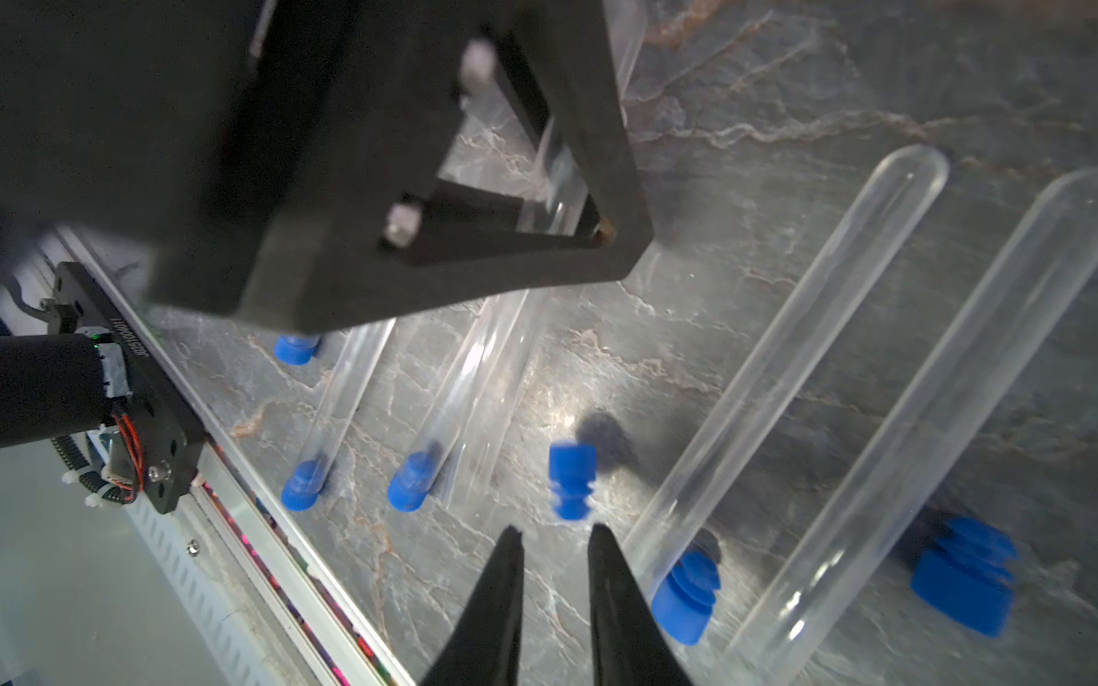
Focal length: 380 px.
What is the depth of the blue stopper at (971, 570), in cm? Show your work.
True size: about 2.2 cm
Endpoints: (950, 617), (992, 528)
Apparent size = sqrt((992 - 950)^2 + (617 - 528)^2) = 98 px
Depth = focal length * true size / apparent size = 380 * 2.2 / 98 = 8.5 cm
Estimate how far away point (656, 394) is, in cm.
12.4
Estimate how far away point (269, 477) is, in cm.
21.3
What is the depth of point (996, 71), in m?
0.09
